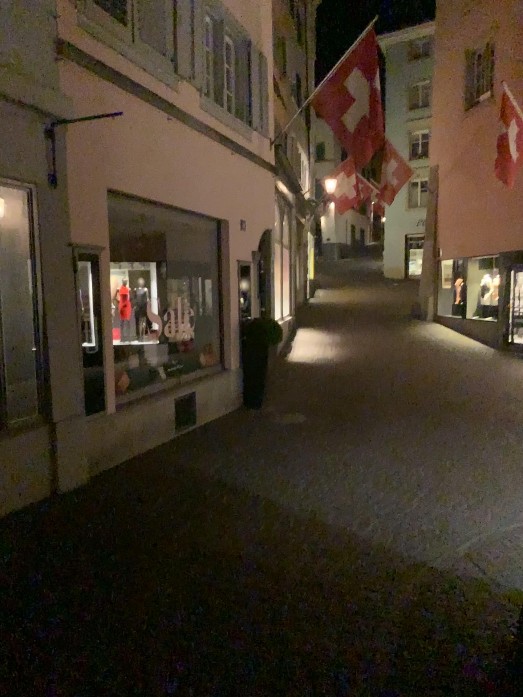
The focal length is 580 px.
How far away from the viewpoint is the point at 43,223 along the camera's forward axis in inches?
181

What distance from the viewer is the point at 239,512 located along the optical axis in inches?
179

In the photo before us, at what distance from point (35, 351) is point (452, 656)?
11.6 ft

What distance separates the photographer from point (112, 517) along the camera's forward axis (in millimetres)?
4230

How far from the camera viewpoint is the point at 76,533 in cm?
392

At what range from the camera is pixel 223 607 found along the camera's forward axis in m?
3.14

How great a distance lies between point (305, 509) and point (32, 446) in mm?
2196

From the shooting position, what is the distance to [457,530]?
4.48 metres

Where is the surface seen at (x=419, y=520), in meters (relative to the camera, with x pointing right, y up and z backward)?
(1.27, -1.43, -4.64)

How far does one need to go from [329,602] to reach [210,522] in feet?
4.16

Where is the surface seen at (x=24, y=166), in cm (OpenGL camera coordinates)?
(-178, 132, -440)

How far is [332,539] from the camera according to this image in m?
4.20

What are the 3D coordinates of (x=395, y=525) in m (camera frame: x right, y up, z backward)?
(1.05, -1.44, -4.53)

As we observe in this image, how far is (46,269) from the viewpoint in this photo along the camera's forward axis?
465 centimetres

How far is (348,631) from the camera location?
2.98 meters
